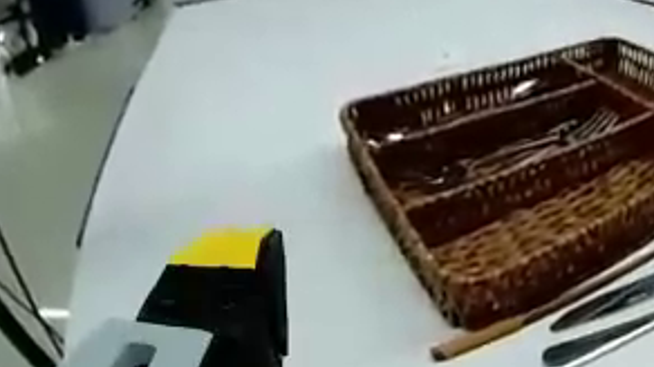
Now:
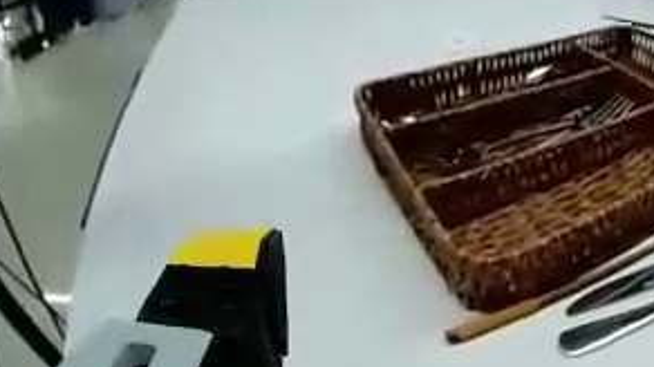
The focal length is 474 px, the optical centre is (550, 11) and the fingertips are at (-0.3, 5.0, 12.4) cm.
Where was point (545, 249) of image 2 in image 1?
[527, 267]
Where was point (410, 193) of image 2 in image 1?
[395, 213]
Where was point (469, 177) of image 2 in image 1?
[452, 196]
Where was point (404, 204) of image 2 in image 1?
[389, 223]
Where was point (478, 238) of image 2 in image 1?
[463, 255]
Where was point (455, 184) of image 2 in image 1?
[439, 203]
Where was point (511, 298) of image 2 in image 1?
[495, 315]
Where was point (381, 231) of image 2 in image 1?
[368, 249]
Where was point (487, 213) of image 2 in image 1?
[471, 231]
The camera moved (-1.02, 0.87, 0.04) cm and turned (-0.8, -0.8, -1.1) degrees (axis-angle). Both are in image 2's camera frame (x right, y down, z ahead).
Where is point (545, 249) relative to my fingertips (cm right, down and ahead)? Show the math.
Same point in image 1: (527, 267)
Lens distortion: too large to triangulate
Estimated depth ≈ 25.4 cm
Right of the camera ≈ -0.3 cm
Down from the camera ≈ 14.0 cm
From the fingertips = (right, down, depth) - fingertips = (-0.3, 14.0, 25.4) - (-0.3, 5.0, 12.4) = (0.0, 9.0, 13.0) cm
Between the fingers? no
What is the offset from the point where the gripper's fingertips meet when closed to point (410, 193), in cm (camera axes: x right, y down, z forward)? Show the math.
Same point in image 1: (395, 213)
Lens distortion: too large to triangulate
Estimated depth ≈ 29.1 cm
Right of the camera ≈ -9.3 cm
Down from the camera ≈ 12.2 cm
From the fingertips = (right, down, depth) - fingertips = (-9.3, 12.2, 29.1) - (-0.3, 5.0, 12.4) = (-9.0, 7.2, 16.7) cm
Between the fingers? no
